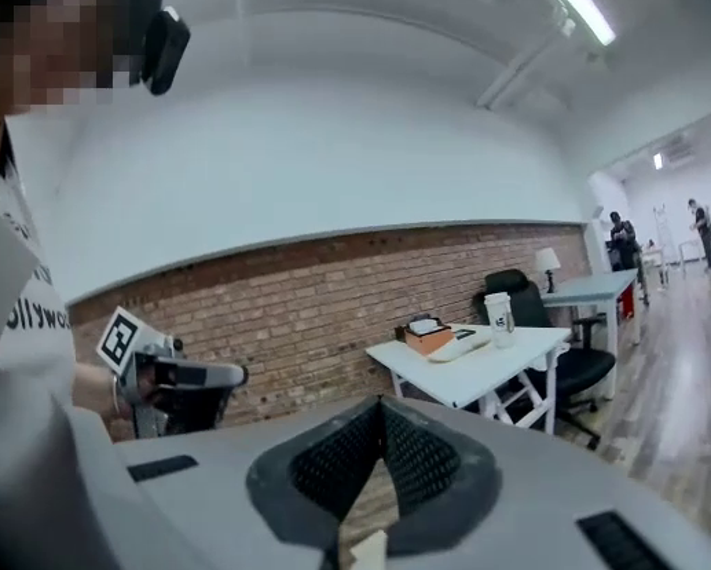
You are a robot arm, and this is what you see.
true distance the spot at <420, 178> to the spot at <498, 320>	108.6 cm.
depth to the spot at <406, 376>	64.3 cm.
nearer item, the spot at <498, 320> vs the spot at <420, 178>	The spot at <498, 320>.
